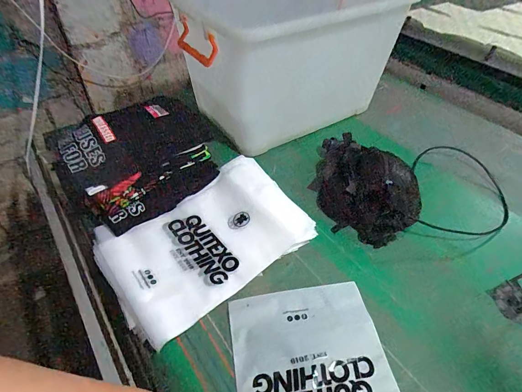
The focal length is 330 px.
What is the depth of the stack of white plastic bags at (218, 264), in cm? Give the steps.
Edges: (130, 329), (298, 206)
Real size: about 43.5 cm
Size in the image = sqrt((298 - 130)^2 + (329 - 206)^2) = 208 px
Distance from the camera = focal length * real size / size in the image = 330 * 43.5 / 208 = 69.0 cm
